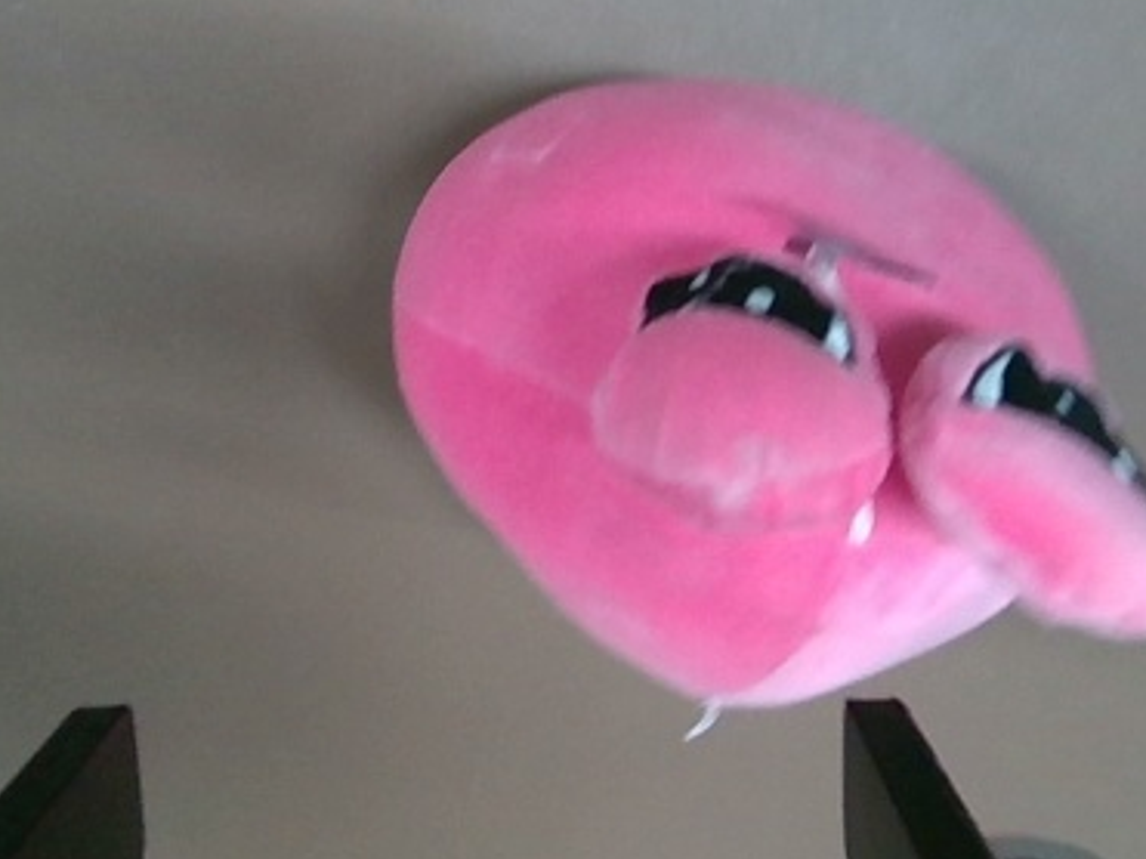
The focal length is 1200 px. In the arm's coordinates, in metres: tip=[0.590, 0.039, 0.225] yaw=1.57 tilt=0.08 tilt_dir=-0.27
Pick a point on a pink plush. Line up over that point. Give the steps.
Pink plush: pixel (745, 369)
Going straight down, the gripper lands at: (528, 472)
Error right in the image: about 0.040 m
Error up in the image: about 0.039 m
Image right, in the arm's axes = (cos(yaw), sin(yaw)) = (cos(1.57), sin(1.57)) = (0.001, 1.000)
Image up, in the arm's axes = (-sin(yaw), cos(yaw)) = (-1.000, 0.001)
Move = error right * image right + error up * image up = 0.040 * (0.001, 1.000) + 0.039 * (-1.000, 0.001) = (-0.039, 0.040) m
New position = tip + move = (0.590, 0.039) + (-0.039, 0.040) = (0.551, 0.079) m
Length of the move = sqrt((-0.039)^2 + 0.040^2) = 0.056 m
Lined up to begin with (within 0.02 m)? 0.056 >= 0.02, so no
